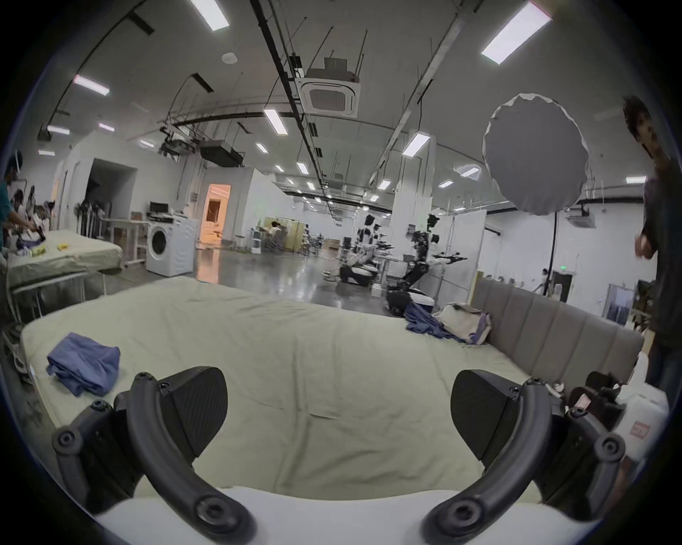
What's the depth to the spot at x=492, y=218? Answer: 7.582 metres.
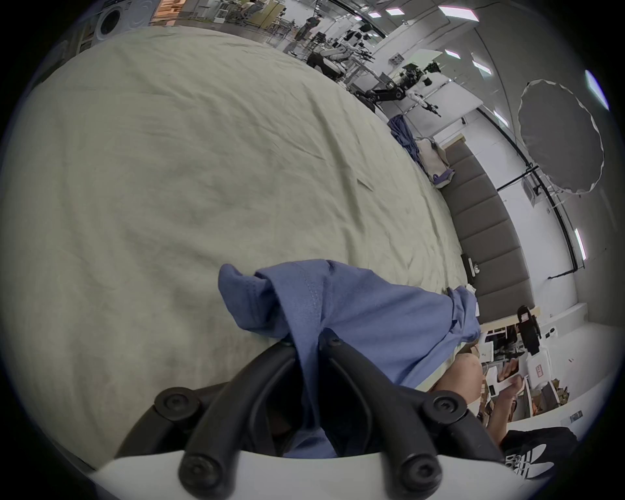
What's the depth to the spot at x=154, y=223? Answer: 0.100 metres.
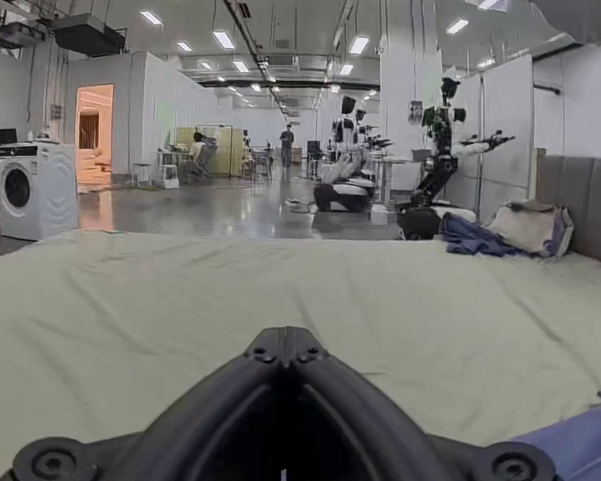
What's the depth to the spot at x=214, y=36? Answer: 6.816 metres.
